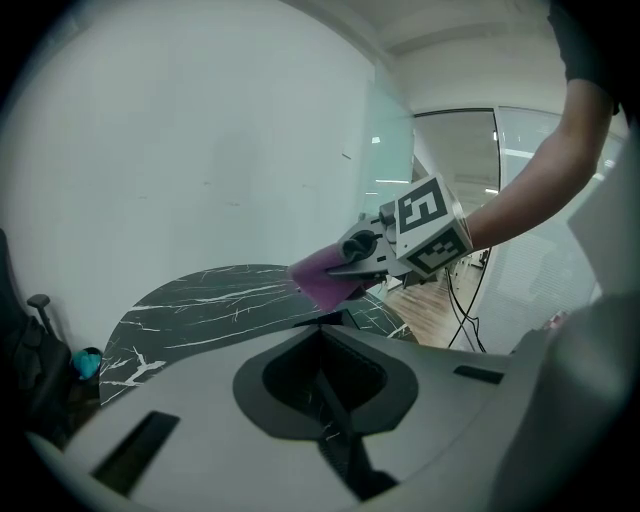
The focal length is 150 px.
**Ranking pixel x=243, y=134 and pixel x=447, y=169 by distance from the camera, which comes out farther? Return JSON.**
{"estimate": "pixel x=447, y=169"}

**I'd like the distance from the camera to pixel x=425, y=303. In centimeters, please. Return JSON.**
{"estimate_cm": 209.6}

**Along the viewing direction, how far away is the plain white wall at x=201, y=149 (centimeters)? Return JSON.**
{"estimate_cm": 45.6}

